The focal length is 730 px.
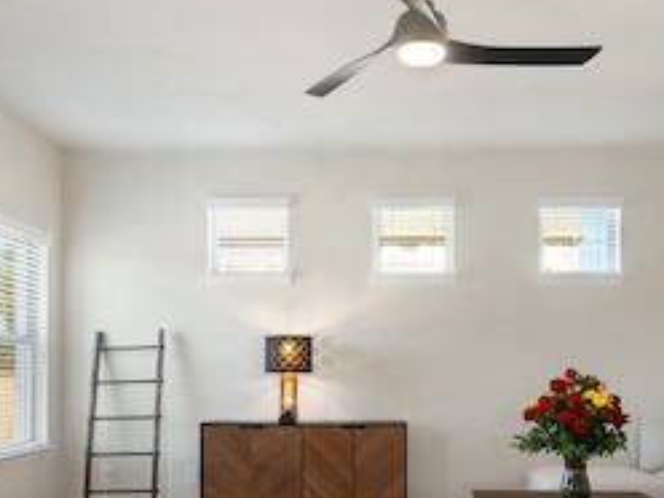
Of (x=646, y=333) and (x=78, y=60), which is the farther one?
(x=646, y=333)

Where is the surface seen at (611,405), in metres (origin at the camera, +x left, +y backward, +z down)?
(-1.41, -3.46, 0.79)

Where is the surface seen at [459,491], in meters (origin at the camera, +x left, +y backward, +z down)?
(-1.00, -5.38, 1.89)

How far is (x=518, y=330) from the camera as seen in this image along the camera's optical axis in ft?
18.2

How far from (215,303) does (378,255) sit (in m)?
1.33

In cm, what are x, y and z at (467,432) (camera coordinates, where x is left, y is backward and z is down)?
(-106, -545, 143)

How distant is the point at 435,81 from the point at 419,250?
1622mm

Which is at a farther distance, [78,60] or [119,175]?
[119,175]

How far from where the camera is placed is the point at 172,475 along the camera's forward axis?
5.67m

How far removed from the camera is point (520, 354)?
550 cm

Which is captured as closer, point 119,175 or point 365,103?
point 365,103

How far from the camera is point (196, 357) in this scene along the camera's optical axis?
5.80 m

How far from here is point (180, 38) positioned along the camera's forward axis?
4.08 m

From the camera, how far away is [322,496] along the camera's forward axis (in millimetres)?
5053

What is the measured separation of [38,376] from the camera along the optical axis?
558 cm

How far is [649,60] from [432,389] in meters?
2.75

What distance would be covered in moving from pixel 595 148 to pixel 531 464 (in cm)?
250

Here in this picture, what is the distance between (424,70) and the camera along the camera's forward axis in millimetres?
4284

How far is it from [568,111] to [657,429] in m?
2.31

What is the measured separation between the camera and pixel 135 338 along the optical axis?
586cm

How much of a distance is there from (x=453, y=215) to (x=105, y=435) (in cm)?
322
